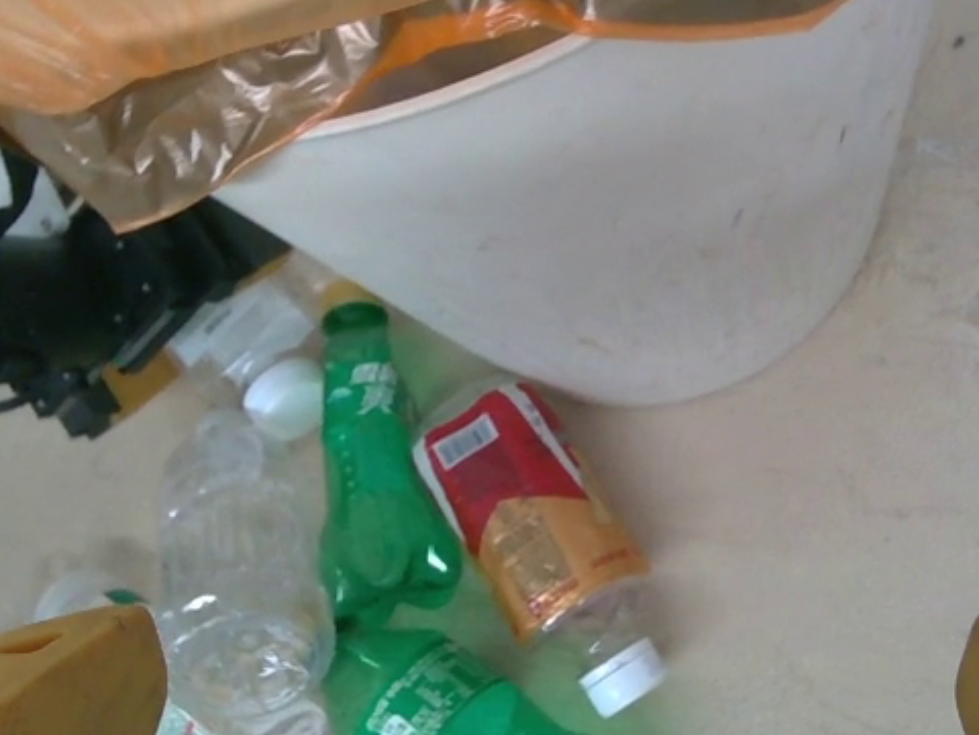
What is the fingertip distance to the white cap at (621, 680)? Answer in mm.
About 212 millimetres from the white cap at (621, 680).
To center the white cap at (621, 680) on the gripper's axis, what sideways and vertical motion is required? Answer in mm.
The in-plane displacement from the gripper axis to the white cap at (621, 680) amounts to 22 millimetres to the right and 161 millimetres down.
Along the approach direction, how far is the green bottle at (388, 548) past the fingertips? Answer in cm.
17.2 centimetres or so.
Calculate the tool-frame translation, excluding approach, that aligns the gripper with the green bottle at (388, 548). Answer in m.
You'd move 0.066 metres to the left and 0.130 metres down.
